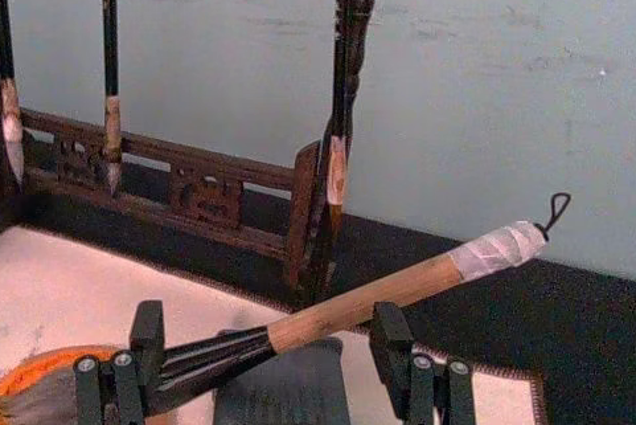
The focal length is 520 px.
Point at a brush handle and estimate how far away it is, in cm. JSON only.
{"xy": [509, 245], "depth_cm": 19.8}
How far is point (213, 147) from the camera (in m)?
0.509
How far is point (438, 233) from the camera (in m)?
0.455
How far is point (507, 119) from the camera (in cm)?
39.9
